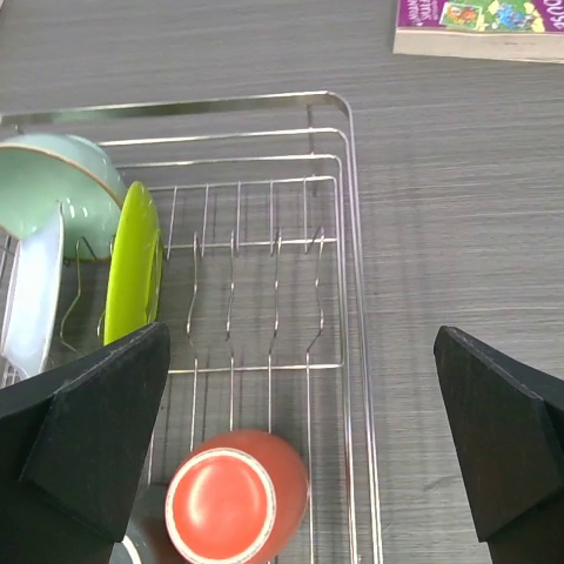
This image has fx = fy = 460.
To center on the orange mug, the arm must translate left.
Compared with the fingertips, the lime-green plate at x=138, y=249 sits off to the side by 11 centimeters left.
From the viewpoint of this photo, the orange mug is 23 centimeters away.
